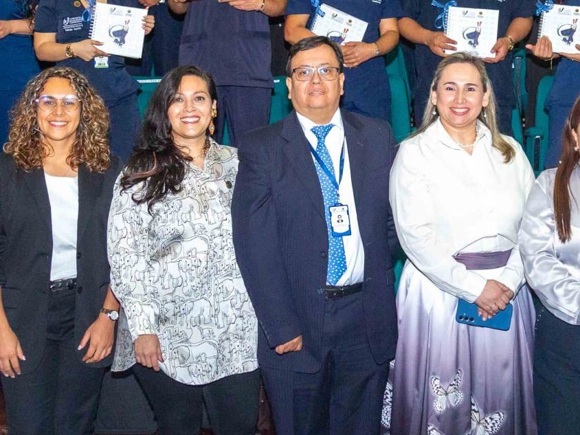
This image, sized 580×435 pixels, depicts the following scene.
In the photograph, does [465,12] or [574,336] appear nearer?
[574,336]

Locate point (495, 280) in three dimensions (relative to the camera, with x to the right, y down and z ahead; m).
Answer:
(0.68, 0.21, 3.84)

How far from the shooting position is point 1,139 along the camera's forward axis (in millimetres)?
5614

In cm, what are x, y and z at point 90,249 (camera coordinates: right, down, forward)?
(-67, 11, 401)

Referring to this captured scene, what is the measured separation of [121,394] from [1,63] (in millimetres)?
1853

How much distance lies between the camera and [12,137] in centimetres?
401

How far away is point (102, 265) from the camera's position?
13.2 ft

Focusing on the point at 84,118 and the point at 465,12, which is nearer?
the point at 84,118

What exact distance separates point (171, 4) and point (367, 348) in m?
2.37

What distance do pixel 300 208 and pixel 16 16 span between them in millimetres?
2508

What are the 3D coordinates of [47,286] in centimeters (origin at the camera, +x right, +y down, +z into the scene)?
(-81, 23, 401)

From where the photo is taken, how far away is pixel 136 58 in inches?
216

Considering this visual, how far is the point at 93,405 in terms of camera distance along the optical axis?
165 inches

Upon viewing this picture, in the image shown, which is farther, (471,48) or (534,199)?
(471,48)

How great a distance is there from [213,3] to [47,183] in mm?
1860

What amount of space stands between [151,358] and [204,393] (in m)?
0.27

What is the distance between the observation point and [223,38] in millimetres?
5567

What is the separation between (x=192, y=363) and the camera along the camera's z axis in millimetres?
3962

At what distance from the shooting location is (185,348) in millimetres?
3954

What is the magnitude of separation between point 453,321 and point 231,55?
83.3 inches

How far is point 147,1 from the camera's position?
605 centimetres
